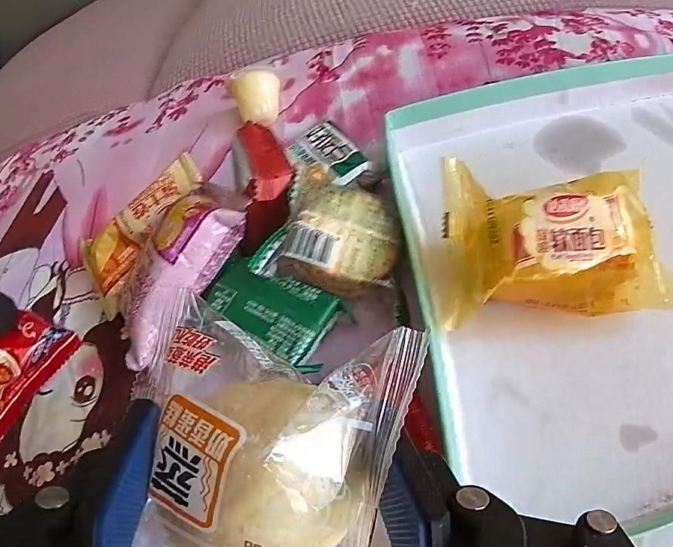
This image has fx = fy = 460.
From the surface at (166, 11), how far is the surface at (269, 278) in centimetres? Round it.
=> 65
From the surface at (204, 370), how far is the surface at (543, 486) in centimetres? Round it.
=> 14
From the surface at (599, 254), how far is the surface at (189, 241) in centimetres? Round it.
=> 19
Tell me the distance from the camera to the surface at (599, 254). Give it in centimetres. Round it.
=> 16
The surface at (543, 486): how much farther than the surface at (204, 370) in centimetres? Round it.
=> 5
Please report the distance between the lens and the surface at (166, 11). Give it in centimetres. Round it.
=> 64
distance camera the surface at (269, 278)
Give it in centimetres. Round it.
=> 22
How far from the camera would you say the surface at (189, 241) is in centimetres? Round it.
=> 22
